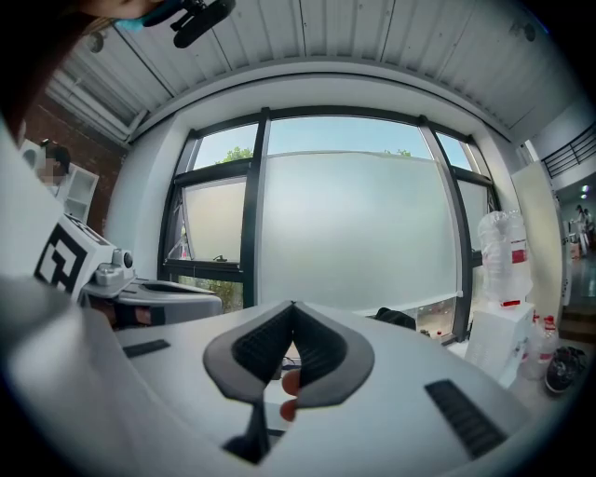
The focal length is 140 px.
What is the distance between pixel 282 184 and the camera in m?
1.02

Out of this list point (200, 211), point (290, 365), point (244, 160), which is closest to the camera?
point (290, 365)

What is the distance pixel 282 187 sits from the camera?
3.350 ft

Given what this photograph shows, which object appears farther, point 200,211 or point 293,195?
point 200,211

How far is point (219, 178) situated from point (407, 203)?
1532 millimetres

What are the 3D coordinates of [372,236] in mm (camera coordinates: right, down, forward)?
(529, -3, 892)

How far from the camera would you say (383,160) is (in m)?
0.97

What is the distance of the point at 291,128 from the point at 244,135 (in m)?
0.49

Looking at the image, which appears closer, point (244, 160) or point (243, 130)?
point (244, 160)

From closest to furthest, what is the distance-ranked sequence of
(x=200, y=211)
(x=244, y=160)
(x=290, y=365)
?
(x=290, y=365), (x=244, y=160), (x=200, y=211)

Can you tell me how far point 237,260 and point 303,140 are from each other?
3.836ft

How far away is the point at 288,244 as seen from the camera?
95.0 centimetres

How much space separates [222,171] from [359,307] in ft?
4.79

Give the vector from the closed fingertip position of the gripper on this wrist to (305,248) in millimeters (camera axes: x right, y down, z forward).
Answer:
(76, 25, 825)

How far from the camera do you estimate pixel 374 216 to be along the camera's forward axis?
91.0cm

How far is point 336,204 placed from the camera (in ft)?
3.13

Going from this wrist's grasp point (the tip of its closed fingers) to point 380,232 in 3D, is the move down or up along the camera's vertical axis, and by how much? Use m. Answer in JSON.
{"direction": "up", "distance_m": 0.082}

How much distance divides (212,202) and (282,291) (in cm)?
98.0

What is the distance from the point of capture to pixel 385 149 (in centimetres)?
100.9

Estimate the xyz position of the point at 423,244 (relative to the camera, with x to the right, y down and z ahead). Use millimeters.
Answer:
(950, 59, 835)

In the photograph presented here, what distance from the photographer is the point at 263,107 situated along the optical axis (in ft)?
3.53

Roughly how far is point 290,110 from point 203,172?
1.02 meters

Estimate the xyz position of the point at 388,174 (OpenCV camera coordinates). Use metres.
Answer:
(0.740, -0.492, 0.945)

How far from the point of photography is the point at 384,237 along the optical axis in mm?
882

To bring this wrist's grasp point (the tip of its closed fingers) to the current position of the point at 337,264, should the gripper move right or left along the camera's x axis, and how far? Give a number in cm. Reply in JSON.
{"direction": "right", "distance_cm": 28.2}

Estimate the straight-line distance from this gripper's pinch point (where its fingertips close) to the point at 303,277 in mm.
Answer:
829

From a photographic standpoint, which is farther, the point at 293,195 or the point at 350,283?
the point at 293,195
